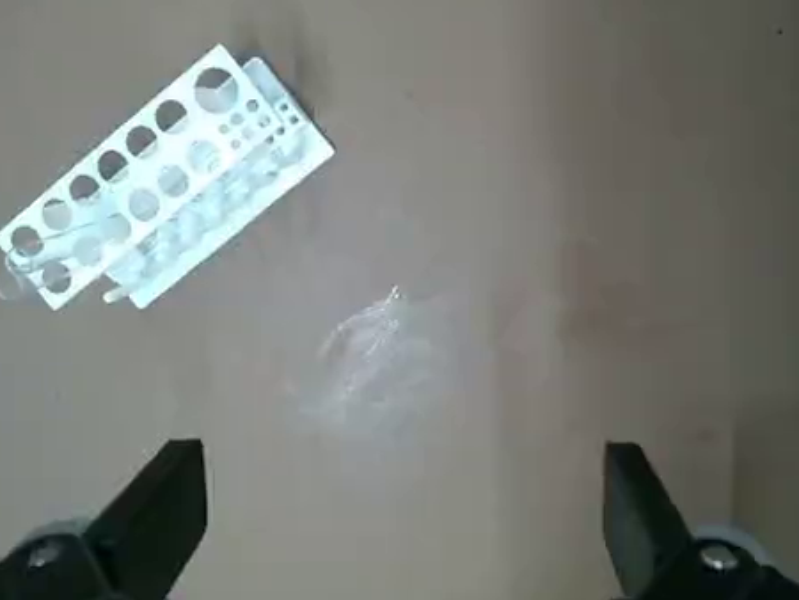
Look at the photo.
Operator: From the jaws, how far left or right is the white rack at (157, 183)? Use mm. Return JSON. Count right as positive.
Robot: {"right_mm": -200}
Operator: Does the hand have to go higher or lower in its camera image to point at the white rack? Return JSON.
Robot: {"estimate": "up"}
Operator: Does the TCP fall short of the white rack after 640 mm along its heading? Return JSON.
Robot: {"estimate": false}
